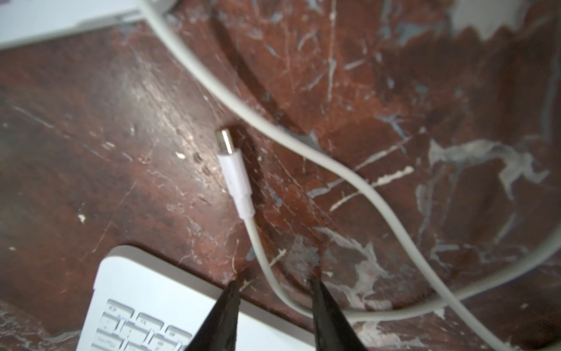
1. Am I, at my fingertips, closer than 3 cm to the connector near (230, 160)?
No
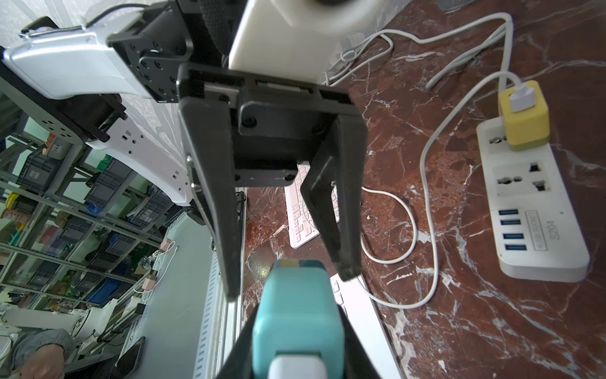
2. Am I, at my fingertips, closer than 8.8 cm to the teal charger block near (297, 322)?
Yes
